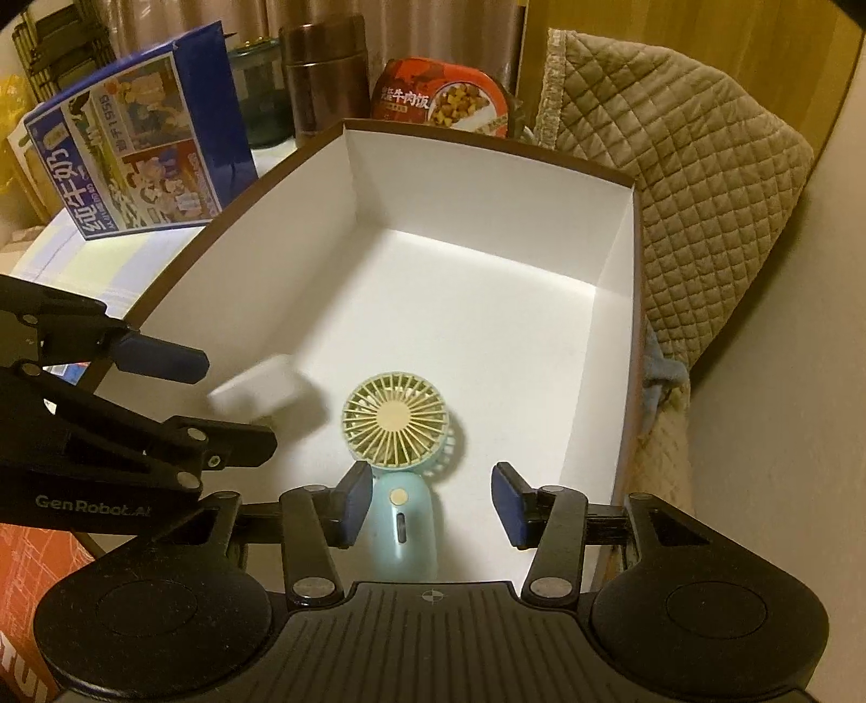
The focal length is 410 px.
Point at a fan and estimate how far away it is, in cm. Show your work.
Pixel: (398, 433)
Opposite edges: (342, 429), (448, 413)
Apparent span = √((448 − 342)² + (429 − 413)²) = 107 px
Actual span ≈ 6.2 cm
Depth = focal length × actual span ÷ apparent span = 410 × 6.2 ÷ 107 = 23.8 cm
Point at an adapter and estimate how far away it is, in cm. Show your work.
Pixel: (253, 392)
Opposite edges: (245, 369), (271, 415)
Apparent span = √((271 − 245)² + (415 − 369)²) = 53 px
Actual span ≈ 3.1 cm
Depth = focal length × actual span ÷ apparent span = 410 × 3.1 ÷ 53 = 24.0 cm
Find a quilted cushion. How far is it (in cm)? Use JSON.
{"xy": [702, 189], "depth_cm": 42.4}
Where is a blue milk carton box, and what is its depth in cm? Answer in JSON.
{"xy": [135, 134], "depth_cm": 27.9}
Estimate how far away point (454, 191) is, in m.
0.312
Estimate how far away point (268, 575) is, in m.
0.187
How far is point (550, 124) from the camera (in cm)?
42.8
